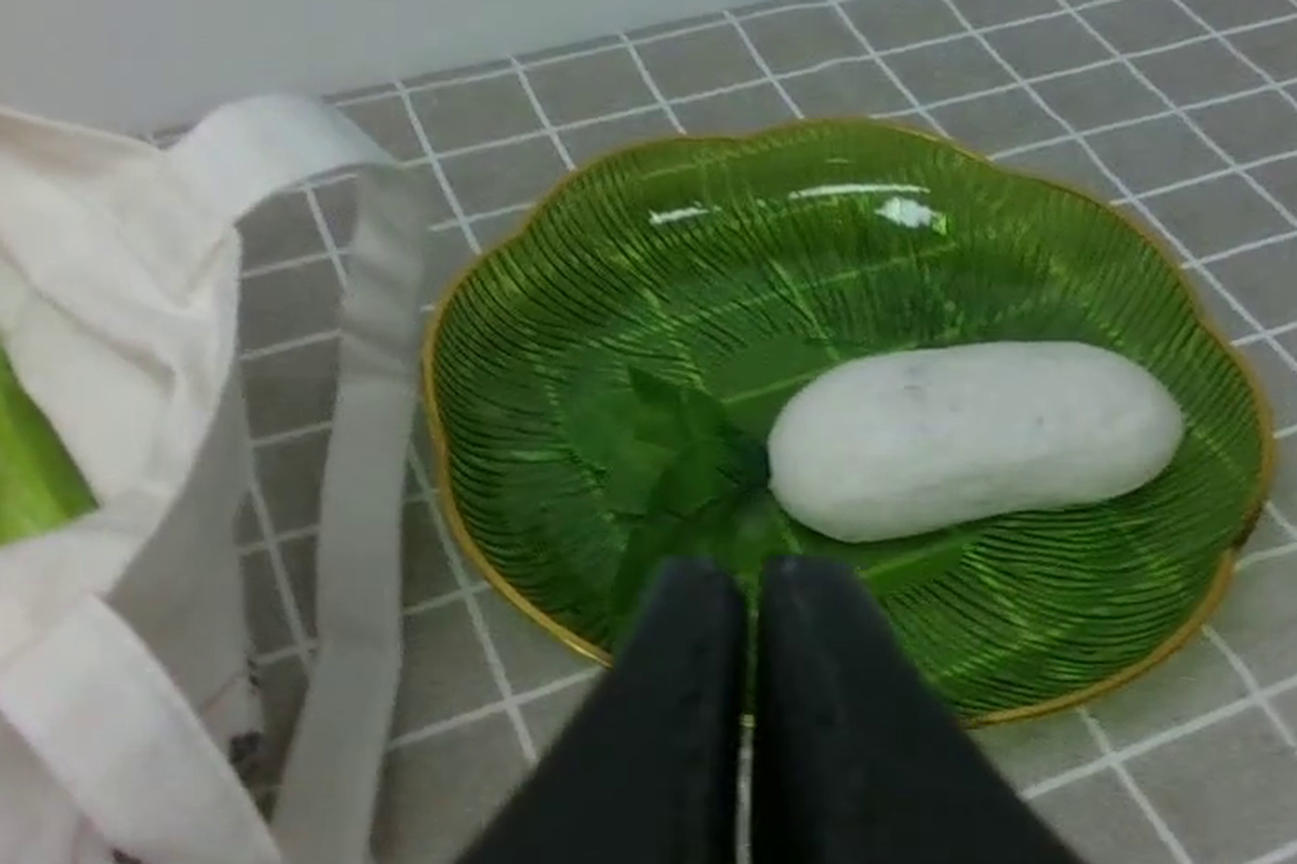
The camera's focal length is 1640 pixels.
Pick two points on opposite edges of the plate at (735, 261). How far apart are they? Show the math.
Physical size ≈ 23.2 cm
Edges: (428, 338), (1269, 481)
Size in pixels = √((1269 - 428)² + (481 - 338)²) = 853 px
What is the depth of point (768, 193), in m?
0.521
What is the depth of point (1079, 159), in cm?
54.1
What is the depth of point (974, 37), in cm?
59.3
